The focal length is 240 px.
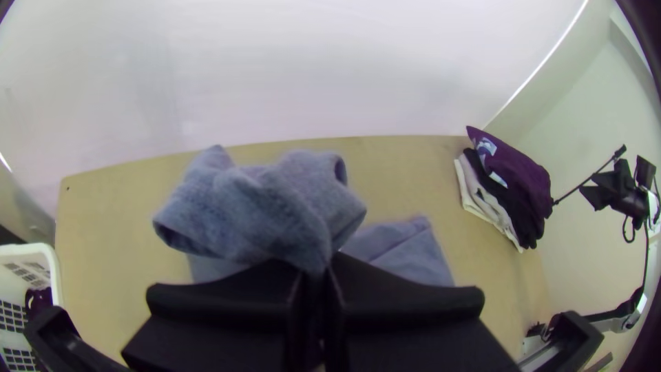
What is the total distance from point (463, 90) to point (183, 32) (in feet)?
2.643

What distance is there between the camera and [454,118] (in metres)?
0.784

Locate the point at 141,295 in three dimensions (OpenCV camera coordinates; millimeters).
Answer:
(-230, 141, 232)

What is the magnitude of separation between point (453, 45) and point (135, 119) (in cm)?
76.9

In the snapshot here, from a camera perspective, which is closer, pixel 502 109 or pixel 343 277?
pixel 343 277

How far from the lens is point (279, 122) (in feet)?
1.776

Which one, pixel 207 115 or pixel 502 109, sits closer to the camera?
pixel 207 115

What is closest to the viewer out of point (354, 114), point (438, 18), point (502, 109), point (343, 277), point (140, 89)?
point (343, 277)

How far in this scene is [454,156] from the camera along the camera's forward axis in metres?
0.574

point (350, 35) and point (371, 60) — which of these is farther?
point (371, 60)

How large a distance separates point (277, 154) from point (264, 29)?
0.728 ft

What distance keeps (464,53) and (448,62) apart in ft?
0.211

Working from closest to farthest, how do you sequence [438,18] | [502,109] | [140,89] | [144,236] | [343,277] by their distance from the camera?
[343,277], [144,236], [140,89], [438,18], [502,109]

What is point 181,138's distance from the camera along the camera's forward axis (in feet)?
1.527

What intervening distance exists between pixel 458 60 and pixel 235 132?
636 millimetres

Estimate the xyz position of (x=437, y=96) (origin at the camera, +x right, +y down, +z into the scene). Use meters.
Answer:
(0.388, -0.296, 0.632)

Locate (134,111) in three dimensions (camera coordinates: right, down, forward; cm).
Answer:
(-35.7, -15.6, 35.5)

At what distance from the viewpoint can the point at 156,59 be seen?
290 millimetres

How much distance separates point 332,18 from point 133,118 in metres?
0.432

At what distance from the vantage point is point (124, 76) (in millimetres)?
281

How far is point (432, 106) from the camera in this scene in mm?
675

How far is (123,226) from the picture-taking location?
0.265 meters

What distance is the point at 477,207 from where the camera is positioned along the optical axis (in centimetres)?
47.1
